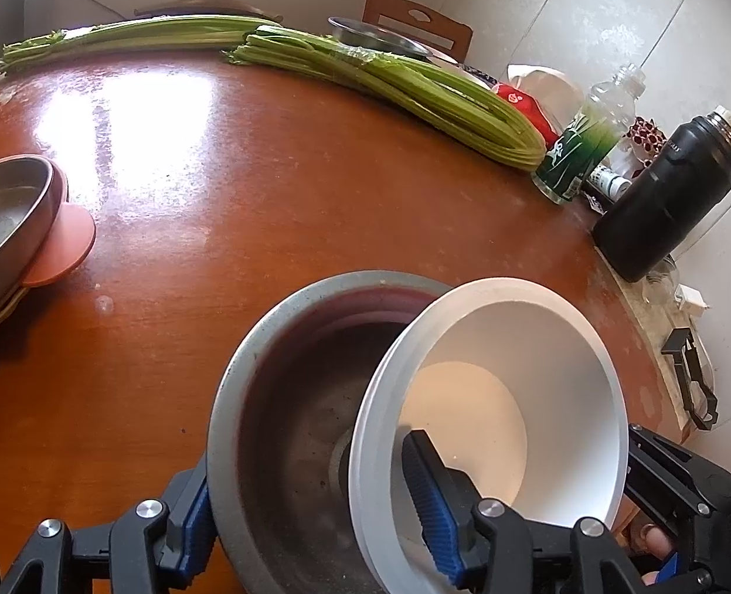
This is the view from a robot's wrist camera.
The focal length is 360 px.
Need depth of the white bowl @ (497, 404) from the camera. I need it in inches. 5.5 inches.
Need depth of the green-labelled bottle @ (585, 141) from the camera. I need it in inches. 13.9 inches.
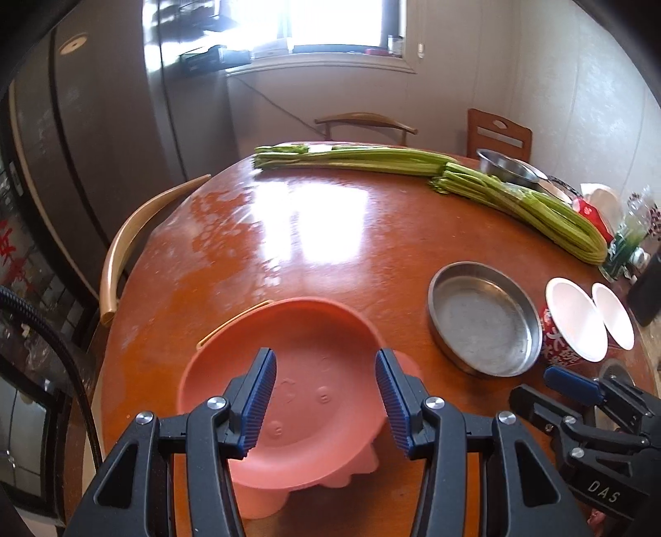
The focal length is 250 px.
Need depth of the steel basin @ (508, 165) from the camera. I need it in inches. 17.9 inches.
Need depth of the wooden table @ (289, 231) from the camera. I need it in inches. 12.6 inches.
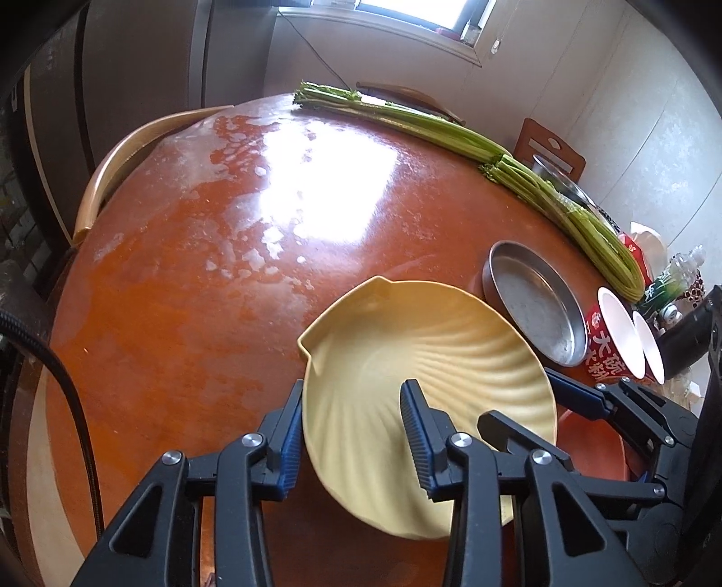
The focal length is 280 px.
Need depth of the pale yellow shell-shaped plate @ (429, 352) from the camera. I need it in inches. 6.3 inches.
Need depth of the point at (532, 321) from the camera. I need it in inches. 8.6 inches.
